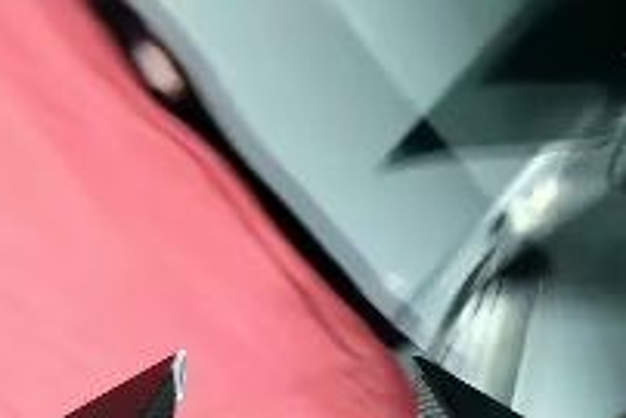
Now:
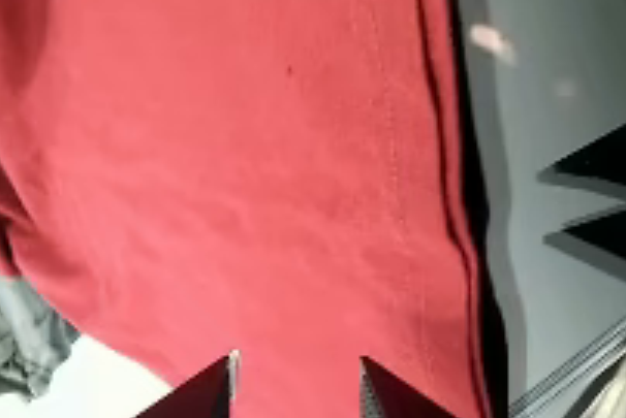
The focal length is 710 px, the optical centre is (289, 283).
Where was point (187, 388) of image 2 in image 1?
on the gripper
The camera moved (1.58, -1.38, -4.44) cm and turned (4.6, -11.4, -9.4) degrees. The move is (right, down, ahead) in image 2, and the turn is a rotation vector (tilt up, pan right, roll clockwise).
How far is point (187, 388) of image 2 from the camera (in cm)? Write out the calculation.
Match in image 1: it moves with the camera, so can't triangulate
Depth ≈ 17.3 cm
